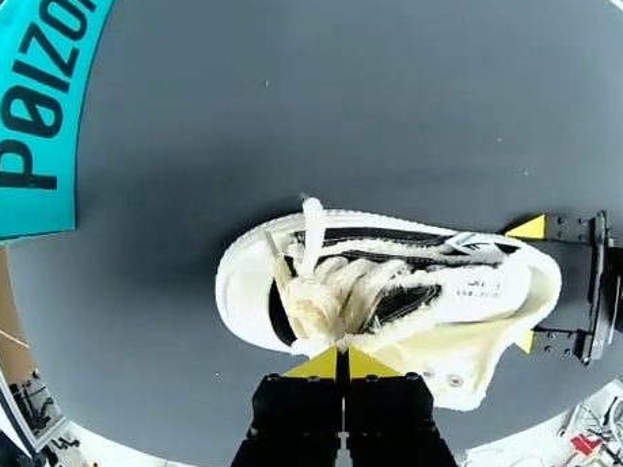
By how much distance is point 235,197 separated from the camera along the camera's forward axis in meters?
0.220

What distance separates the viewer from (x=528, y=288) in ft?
0.595

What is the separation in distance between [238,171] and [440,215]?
16.3 centimetres

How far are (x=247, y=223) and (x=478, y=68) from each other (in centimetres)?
24.5

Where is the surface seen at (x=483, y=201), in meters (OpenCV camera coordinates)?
(0.141, -0.028, 0.206)

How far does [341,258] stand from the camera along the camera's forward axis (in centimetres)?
15.9

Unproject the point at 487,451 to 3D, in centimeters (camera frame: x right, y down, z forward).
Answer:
(95.2, 123.0, 102.8)

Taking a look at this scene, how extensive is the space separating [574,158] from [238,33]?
0.352 meters

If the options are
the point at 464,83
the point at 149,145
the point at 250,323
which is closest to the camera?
the point at 250,323

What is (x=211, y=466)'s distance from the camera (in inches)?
9.60

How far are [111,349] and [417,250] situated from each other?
0.318 metres

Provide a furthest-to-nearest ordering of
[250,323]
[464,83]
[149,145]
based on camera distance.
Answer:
[149,145] > [464,83] > [250,323]

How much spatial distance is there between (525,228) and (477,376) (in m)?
0.133

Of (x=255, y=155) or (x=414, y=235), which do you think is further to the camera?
(x=255, y=155)

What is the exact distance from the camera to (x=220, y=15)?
21.1 cm

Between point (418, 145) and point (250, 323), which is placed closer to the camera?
point (250, 323)

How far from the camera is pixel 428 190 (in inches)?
8.22

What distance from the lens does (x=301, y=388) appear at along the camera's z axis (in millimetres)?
80

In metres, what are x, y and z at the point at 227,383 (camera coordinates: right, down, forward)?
(-0.081, 0.136, 0.232)

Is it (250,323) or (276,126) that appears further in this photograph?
(276,126)

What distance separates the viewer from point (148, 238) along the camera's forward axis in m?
0.228

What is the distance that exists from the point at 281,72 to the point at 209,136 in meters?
0.079

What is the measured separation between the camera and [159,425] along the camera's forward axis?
9.60 inches
